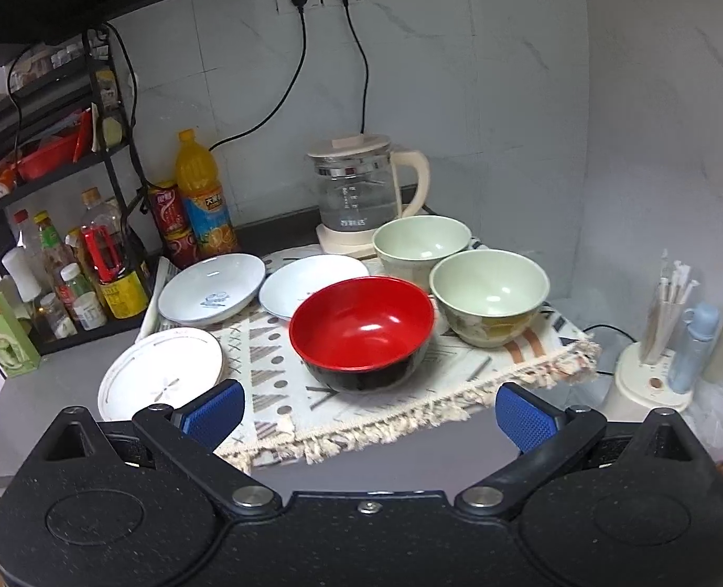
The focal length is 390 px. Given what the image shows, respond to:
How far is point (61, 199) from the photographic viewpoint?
61.2cm

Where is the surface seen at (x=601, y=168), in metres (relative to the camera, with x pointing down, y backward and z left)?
(-0.348, -0.904, -0.668)

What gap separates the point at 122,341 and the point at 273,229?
37.5cm

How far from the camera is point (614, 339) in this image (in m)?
0.985

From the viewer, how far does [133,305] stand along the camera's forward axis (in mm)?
590

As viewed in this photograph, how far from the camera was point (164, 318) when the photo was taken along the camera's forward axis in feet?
2.000

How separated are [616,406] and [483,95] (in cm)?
74.5

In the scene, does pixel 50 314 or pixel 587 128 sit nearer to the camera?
pixel 50 314

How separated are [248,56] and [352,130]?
0.261m

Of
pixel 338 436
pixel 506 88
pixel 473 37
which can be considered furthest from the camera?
pixel 506 88

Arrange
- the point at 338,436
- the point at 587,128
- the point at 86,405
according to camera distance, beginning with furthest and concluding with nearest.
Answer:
1. the point at 587,128
2. the point at 86,405
3. the point at 338,436

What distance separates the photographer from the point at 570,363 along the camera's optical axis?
44.7 centimetres

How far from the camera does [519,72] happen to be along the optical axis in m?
0.761

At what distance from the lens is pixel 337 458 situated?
0.494m

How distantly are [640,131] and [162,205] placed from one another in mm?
1085

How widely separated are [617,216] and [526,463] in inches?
43.45

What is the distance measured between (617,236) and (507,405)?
3.488ft

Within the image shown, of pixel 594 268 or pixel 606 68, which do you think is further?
pixel 594 268

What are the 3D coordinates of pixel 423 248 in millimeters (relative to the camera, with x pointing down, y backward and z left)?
(-75, -636, -102)

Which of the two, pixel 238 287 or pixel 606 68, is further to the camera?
pixel 606 68

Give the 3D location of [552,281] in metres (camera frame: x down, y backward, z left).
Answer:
(-0.037, -1.147, -0.610)

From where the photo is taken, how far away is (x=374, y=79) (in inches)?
27.63

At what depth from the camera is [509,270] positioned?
19.78 inches
